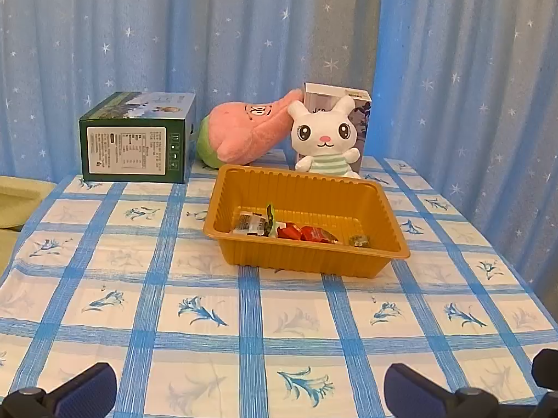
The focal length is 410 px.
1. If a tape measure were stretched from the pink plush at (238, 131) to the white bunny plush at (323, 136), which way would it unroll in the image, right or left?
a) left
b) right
b
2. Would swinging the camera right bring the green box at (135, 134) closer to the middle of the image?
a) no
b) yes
a
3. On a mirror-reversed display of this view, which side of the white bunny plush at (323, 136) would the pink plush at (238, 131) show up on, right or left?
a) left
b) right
b
